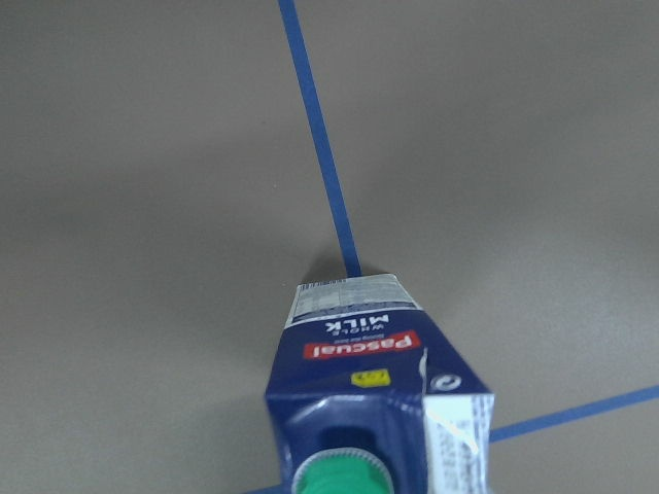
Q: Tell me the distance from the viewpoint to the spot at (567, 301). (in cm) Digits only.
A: 33.6
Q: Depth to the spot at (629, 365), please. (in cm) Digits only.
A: 34.2
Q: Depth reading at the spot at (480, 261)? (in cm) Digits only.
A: 33.2
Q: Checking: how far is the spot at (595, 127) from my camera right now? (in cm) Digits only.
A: 32.1
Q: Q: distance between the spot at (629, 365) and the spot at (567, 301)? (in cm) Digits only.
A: 6.7
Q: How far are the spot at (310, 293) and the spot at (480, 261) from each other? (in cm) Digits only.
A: 12.1
